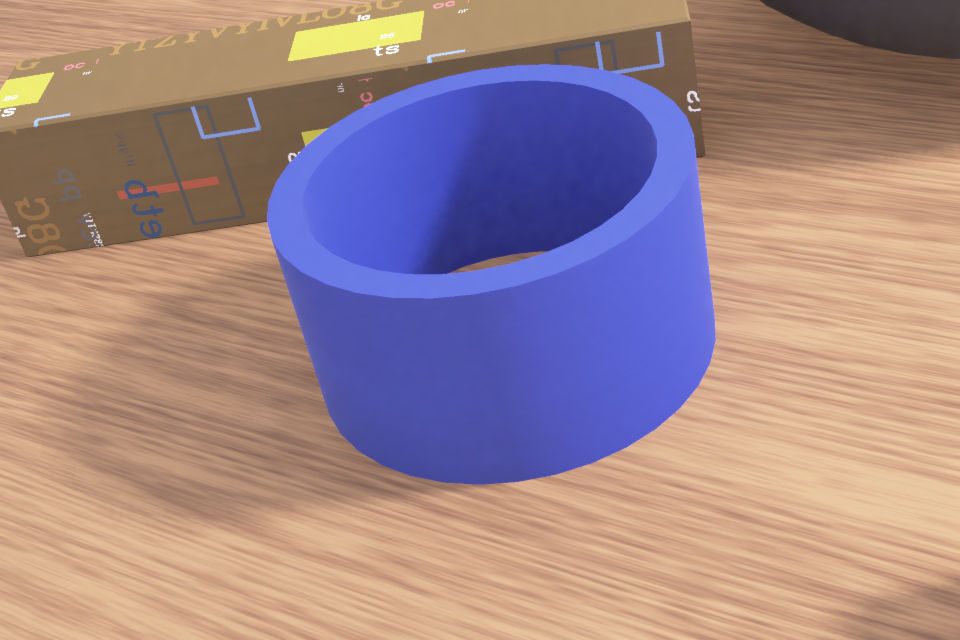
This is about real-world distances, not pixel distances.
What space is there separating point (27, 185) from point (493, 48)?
0.133 m

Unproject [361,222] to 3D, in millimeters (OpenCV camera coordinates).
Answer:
(-28, -23, 337)

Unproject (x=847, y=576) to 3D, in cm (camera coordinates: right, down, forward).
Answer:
(6.6, 4.6, 26.0)

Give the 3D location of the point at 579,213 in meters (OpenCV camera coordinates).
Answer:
(0.024, -0.026, 0.350)

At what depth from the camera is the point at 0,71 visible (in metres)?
0.520

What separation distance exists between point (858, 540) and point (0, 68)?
37.6 centimetres

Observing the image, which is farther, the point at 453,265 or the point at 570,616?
the point at 453,265

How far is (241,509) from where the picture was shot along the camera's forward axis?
305mm

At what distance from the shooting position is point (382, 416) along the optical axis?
0.296 m

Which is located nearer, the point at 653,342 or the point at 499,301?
the point at 499,301

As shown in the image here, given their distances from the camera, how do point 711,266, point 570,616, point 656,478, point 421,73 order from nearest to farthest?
point 570,616, point 656,478, point 711,266, point 421,73

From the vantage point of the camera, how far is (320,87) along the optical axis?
0.373 metres

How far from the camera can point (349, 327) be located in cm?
28.4

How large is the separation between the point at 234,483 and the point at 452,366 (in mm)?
64

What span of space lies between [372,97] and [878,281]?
136 mm

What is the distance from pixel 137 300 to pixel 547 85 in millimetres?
126

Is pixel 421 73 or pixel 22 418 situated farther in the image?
pixel 421 73

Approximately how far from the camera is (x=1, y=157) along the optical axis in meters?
0.388

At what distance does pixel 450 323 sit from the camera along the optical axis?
0.895 ft

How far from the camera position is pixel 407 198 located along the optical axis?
346 millimetres

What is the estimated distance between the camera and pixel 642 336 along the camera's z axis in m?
0.287

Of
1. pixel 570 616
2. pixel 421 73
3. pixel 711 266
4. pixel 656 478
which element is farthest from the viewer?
pixel 421 73

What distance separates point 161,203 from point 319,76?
6.0 centimetres
